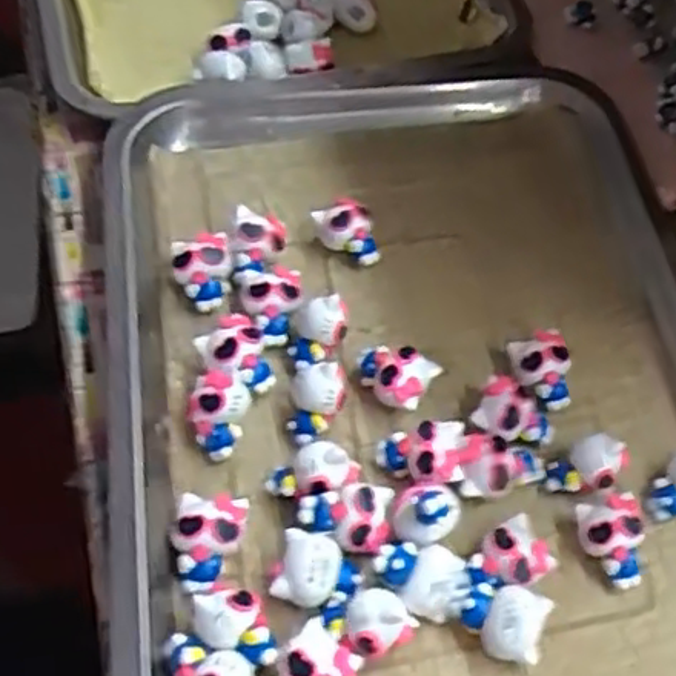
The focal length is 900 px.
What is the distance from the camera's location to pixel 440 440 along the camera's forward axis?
14.39 inches

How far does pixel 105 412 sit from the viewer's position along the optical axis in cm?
39.0

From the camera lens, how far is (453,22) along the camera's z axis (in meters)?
0.542

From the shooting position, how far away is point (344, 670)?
321mm

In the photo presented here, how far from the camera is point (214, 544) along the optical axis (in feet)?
1.132

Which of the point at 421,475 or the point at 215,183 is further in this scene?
the point at 215,183

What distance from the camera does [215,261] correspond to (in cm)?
41.4

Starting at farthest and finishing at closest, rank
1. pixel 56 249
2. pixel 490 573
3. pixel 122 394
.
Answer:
pixel 56 249 > pixel 122 394 > pixel 490 573

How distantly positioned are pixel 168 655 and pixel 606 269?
258 millimetres

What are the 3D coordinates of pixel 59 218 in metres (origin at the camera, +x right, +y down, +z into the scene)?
(-0.131, -0.058, 0.453)

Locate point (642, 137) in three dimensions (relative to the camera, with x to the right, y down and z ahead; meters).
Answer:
(0.165, -0.109, 0.466)

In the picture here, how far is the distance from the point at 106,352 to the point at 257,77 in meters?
0.178

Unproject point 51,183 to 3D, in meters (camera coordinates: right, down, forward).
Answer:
(-0.138, -0.076, 0.464)

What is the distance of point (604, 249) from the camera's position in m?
0.435

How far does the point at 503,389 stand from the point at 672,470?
0.078 meters

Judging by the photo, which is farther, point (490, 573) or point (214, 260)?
point (214, 260)

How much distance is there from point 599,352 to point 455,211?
108mm

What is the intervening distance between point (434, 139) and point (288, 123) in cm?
7.7

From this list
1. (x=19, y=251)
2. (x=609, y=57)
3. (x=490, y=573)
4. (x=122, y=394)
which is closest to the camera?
(x=490, y=573)

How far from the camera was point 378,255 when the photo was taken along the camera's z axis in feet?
1.411

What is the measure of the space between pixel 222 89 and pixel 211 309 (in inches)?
5.19

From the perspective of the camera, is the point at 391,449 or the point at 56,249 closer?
the point at 391,449

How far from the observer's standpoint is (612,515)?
345 mm
